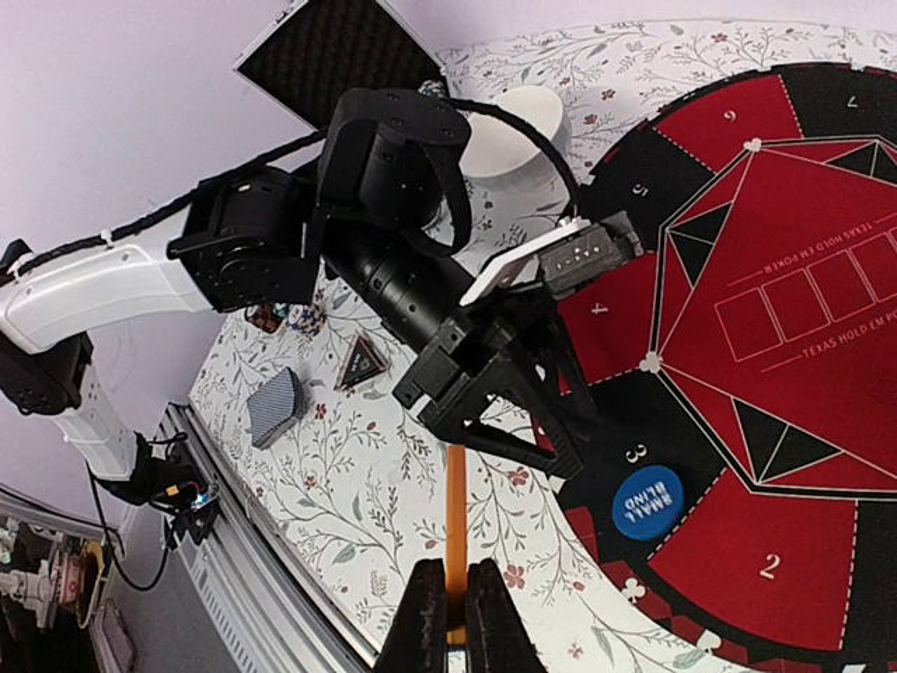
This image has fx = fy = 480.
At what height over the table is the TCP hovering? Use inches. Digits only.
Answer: 9
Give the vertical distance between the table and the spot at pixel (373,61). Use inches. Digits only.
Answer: 4
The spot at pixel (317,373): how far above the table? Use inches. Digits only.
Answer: 0
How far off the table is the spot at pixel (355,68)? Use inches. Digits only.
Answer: 5
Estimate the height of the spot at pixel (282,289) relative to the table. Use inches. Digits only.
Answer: 7
